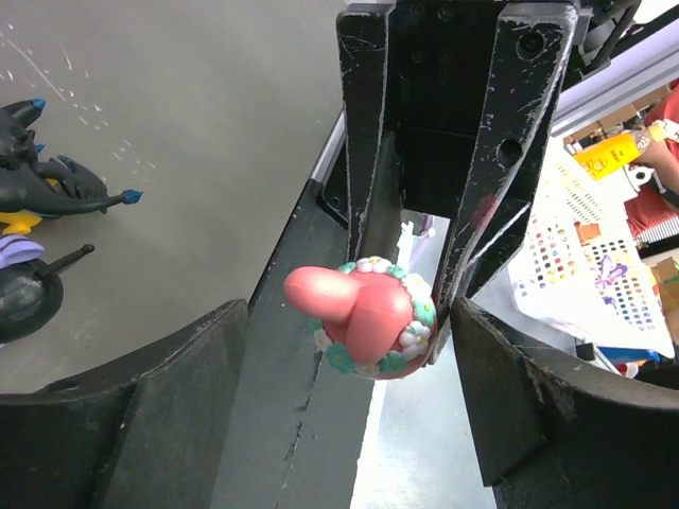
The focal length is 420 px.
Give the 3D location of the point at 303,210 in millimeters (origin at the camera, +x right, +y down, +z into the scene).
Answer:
(-33, -36, 338)

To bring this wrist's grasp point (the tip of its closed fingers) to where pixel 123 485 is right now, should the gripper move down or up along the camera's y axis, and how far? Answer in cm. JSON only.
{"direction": "down", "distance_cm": 2.1}

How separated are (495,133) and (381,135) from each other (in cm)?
4.2

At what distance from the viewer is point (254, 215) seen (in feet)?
0.990

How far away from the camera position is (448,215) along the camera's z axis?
7.99 inches

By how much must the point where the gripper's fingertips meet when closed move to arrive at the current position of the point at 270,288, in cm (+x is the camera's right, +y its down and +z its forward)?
(-5.2, 0.4, 13.6)

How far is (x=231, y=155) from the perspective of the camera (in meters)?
0.308

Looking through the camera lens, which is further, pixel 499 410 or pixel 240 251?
pixel 240 251

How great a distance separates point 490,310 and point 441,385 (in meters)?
0.155

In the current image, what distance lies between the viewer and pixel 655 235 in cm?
408.3

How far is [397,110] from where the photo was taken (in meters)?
0.171

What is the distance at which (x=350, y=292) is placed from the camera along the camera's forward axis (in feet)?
0.396

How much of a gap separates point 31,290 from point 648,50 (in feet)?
2.366

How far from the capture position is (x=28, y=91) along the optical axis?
222mm

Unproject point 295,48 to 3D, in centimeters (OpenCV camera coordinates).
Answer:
(-5.1, -21.2, 42.2)

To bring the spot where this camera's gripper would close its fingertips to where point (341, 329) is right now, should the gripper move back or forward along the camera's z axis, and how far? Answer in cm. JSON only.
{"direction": "back", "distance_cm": 2.4}

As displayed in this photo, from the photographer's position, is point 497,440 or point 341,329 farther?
point 341,329

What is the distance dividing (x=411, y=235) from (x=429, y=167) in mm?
249

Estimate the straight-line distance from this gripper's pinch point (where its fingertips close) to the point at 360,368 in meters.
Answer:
0.026

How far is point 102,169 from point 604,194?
71.7 cm

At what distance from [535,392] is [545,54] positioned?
10.1cm

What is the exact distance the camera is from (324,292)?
114mm

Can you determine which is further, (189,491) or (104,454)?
(189,491)

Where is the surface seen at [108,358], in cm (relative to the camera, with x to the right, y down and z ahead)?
(-11.6, 5.1, 20.3)

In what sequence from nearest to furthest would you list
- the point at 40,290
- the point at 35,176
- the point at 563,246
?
the point at 40,290 → the point at 35,176 → the point at 563,246

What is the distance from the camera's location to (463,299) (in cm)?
13.9

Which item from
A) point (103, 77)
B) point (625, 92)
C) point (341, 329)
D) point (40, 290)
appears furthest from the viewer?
point (625, 92)
